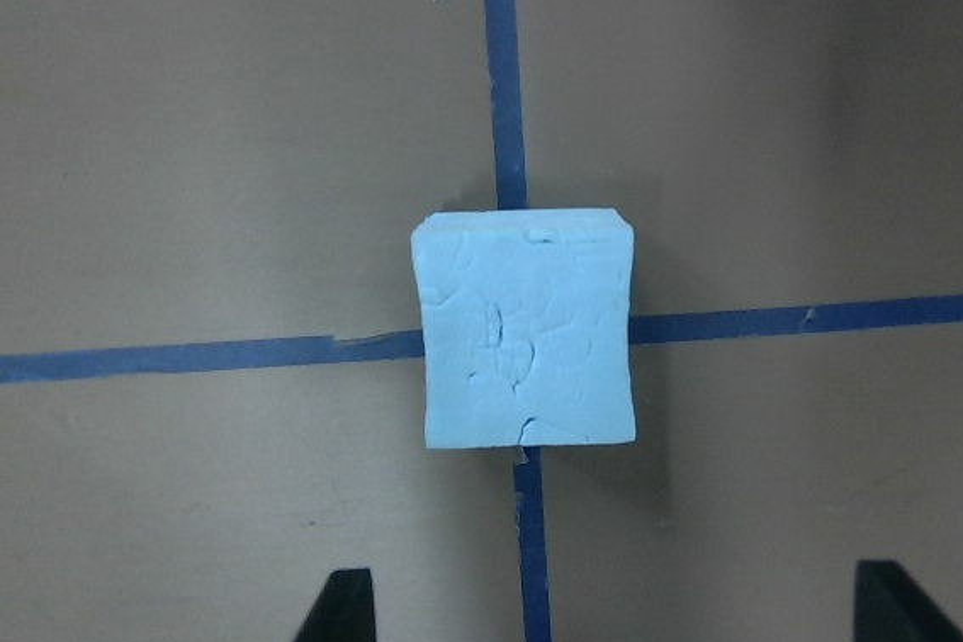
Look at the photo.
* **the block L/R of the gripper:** Left.
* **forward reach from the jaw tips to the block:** 2 inches.
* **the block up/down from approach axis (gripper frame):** Up: 2 inches.
